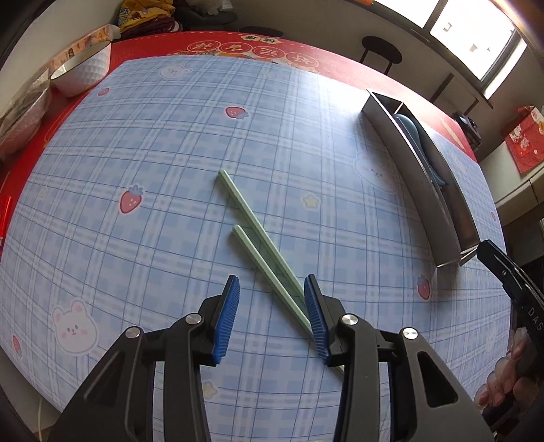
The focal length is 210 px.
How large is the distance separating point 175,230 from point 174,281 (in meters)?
0.04

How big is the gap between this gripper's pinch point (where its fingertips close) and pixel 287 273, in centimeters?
3.5

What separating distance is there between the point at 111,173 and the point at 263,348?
0.22m

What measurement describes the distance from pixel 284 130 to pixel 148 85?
9.35 inches

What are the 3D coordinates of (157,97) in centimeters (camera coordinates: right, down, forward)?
(-16.1, -18.4, 22.3)

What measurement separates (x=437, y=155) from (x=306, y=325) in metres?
0.31

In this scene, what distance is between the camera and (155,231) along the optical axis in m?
0.16

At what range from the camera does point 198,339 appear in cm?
6.8

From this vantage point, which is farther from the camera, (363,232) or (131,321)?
(363,232)

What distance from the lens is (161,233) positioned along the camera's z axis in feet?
0.52

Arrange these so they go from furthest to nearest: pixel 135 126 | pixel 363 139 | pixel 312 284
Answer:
pixel 363 139
pixel 135 126
pixel 312 284

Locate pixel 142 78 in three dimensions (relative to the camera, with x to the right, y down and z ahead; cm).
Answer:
(-22.1, -25.5, 24.1)

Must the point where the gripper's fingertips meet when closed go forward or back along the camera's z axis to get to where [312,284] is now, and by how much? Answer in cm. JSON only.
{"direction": "back", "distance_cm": 2.6}

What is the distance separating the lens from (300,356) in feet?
0.46

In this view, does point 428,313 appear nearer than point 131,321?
No

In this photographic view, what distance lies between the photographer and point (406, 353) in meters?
0.05

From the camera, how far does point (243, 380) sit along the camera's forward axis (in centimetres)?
12.7

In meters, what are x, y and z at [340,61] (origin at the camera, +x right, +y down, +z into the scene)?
(0.175, -0.411, 0.378)

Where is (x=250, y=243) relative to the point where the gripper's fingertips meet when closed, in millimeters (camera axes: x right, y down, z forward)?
(-16, -21, 35)

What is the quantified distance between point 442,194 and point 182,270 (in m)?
0.36

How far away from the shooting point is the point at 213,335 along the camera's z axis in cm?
7.1

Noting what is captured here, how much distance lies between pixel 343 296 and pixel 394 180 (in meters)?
0.17

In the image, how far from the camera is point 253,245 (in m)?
0.17

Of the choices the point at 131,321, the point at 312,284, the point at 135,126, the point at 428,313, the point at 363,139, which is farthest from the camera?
the point at 363,139

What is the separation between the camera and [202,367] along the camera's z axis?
4.96 inches

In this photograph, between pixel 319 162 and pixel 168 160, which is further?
pixel 319 162

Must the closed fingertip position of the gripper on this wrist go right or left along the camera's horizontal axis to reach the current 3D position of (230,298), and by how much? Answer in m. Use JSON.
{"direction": "left", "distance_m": 0.019}
